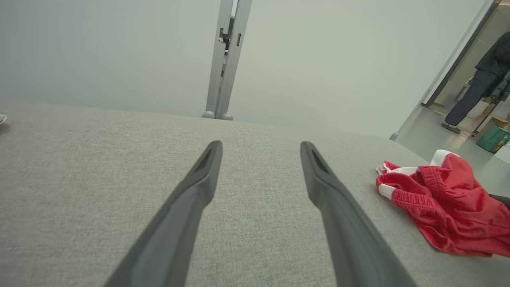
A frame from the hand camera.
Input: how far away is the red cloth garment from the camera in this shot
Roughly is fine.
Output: I'd estimate 25cm.
